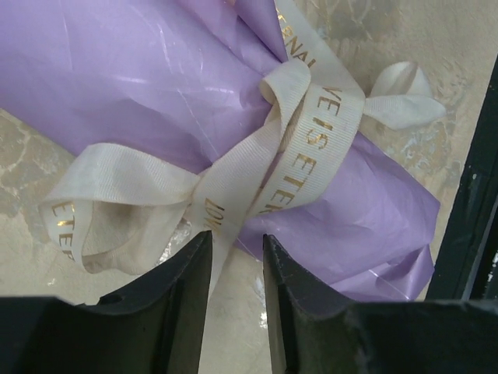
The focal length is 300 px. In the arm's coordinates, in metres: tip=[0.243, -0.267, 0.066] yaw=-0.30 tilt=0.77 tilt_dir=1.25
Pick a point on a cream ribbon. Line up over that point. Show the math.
Cream ribbon: at (320, 105)
Spot straight below the gripper: (237, 239)
Error right in the picture ~ 0.033 m
Error up in the picture ~ 0.059 m
Picture right, in the arm's axes = (cos(yaw), sin(yaw)) = (cos(-0.30), sin(-0.30)) = (0.955, -0.296)
Picture up, in the arm's axes = (-sin(yaw), cos(yaw)) = (0.296, 0.955)
Move = error right * picture right + error up * picture up = 0.033 * (0.955, -0.296) + 0.059 * (0.296, 0.955) = (0.049, 0.047) m
New position = tip + move = (0.243, -0.267) + (0.049, 0.047) = (0.292, -0.220) m
Distance to move = sqrt(0.049**2 + 0.047**2) = 0.068 m
Lined up already (within 0.02 m)? 0.068 >= 0.02, so no
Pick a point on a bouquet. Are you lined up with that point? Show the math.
Bouquet: at (210, 114)
Spot straight below the gripper: (237, 239)
Error right in the picture ~ -0.011 m
Error up in the picture ~ 0.056 m
Picture right, in the arm's axes = (cos(yaw), sin(yaw)) = (cos(-0.30), sin(-0.30)) = (0.955, -0.296)
Picture up, in the arm's axes = (-sin(yaw), cos(yaw)) = (0.296, 0.955)
Move = error right * picture right + error up * picture up = -0.011 * (0.955, -0.296) + 0.056 * (0.296, 0.955) = (0.006, 0.057) m
New position = tip + move = (0.243, -0.267) + (0.006, 0.057) = (0.249, -0.210) m
Distance to move = sqrt(0.006**2 + 0.057**2) = 0.057 m
Lined up (within 0.02 m)? 0.057 >= 0.02, so no
